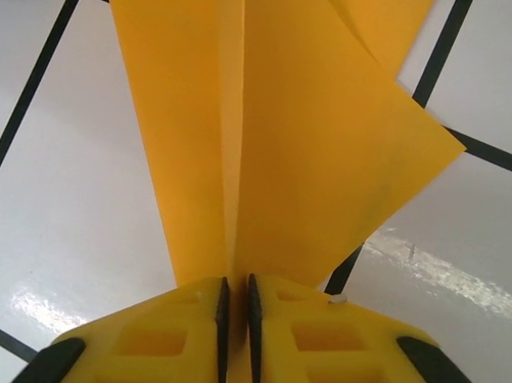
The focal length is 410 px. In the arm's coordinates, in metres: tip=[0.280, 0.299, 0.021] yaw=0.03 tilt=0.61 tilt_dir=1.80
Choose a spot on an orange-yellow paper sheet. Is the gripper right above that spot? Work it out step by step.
Orange-yellow paper sheet: at (286, 143)
Where the gripper would land: (241, 293)
Offset right in the image ≈ 0.012 m
Offset up in the image ≈ 0.036 m
Image right, in the arm's axes = (cos(yaw), sin(yaw)) = (cos(0.03), sin(0.03)) = (1.000, 0.030)
Image up, in the arm's axes = (-sin(yaw), cos(yaw)) = (-0.030, 1.000)
Move = offset right × image right + offset up × image up = 0.012 × (1.000, 0.030) + 0.036 × (-0.030, 1.000) = (0.011, 0.036) m
Target = tip + move = (0.280, 0.299) + (0.011, 0.036) = (0.291, 0.335) m
Length of the move = √(0.011² + 0.036²) = 0.038 m
Lined up (within 0.02 m)? 0.038 ≥ 0.02, so no
